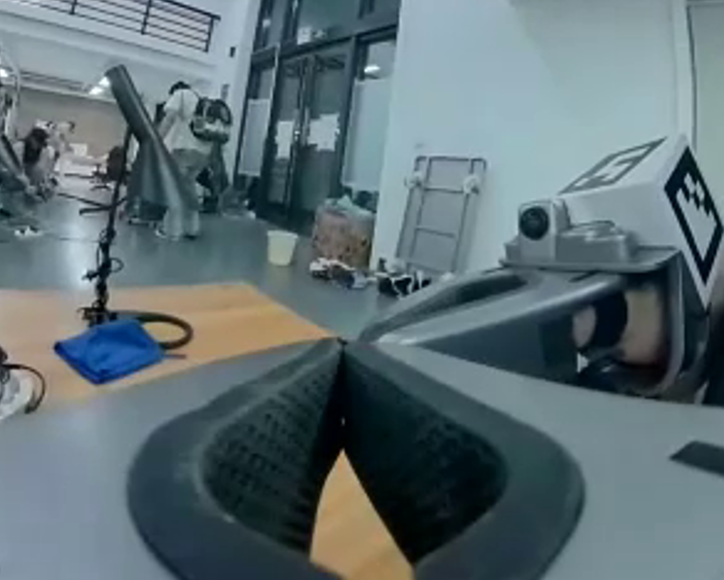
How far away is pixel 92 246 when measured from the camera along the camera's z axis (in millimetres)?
2686

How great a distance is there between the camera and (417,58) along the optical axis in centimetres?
288.1

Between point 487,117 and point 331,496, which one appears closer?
point 331,496

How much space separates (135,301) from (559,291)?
0.940 metres

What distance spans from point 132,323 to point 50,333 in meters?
0.164

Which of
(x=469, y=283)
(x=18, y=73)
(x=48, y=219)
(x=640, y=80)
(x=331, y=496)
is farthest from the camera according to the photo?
(x=18, y=73)

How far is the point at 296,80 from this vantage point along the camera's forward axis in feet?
14.907

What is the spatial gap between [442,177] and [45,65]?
5944 mm

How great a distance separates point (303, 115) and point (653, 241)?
495.5 cm

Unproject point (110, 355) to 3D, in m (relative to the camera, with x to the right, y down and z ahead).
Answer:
(-0.428, 0.138, 0.598)

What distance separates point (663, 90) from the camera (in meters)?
1.780

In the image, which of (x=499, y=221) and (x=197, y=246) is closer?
(x=499, y=221)

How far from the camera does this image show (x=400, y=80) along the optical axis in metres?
3.044

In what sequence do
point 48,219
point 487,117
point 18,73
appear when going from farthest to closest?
point 18,73
point 48,219
point 487,117

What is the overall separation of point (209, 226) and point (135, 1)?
13.615 ft

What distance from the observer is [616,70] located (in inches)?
75.78

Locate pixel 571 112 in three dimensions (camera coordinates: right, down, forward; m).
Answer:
(1.468, -1.113, 2.180)

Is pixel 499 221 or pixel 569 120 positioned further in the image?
pixel 499 221

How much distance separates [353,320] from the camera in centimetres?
243.7

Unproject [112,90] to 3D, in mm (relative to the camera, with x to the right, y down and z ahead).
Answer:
(-476, -346, 545)

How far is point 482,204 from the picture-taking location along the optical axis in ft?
8.906

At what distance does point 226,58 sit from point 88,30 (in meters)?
2.356

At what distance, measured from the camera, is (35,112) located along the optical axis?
3.974m
